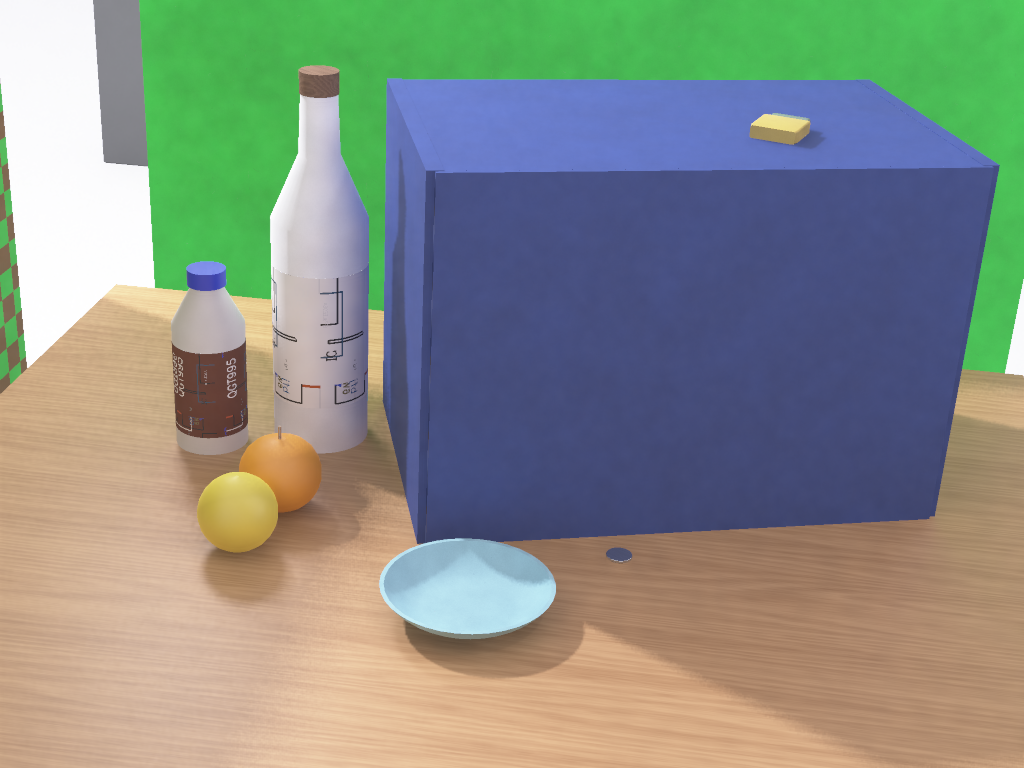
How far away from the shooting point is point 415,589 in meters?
1.07

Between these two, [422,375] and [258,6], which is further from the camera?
[258,6]

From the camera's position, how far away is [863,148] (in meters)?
1.11

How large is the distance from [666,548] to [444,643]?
205 millimetres

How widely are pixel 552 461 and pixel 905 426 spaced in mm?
268

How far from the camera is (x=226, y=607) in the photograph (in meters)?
1.05

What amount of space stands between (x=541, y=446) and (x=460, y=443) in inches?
2.31

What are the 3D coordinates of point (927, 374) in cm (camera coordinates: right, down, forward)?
(30.5, -0.7, 114.4)

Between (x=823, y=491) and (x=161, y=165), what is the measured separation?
2.708 feet

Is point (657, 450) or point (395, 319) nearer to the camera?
point (657, 450)

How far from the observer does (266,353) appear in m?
1.42

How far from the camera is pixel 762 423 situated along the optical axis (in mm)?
1136

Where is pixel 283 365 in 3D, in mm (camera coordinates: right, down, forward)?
(-180, -15, 1229)

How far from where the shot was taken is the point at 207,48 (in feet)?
5.19

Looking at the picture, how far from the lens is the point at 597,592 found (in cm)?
108.4

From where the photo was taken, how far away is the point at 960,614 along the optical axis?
1.08 m

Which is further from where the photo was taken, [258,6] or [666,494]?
[258,6]
